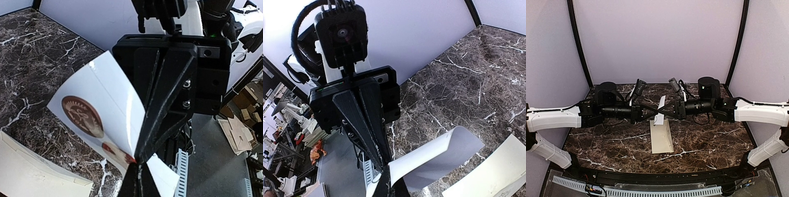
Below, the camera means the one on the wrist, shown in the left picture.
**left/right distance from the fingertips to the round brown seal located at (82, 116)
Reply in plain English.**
For the round brown seal located at (82, 116): 3.0 cm to the left.

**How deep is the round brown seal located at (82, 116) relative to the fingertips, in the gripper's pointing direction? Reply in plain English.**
0.9 cm along the approach axis.

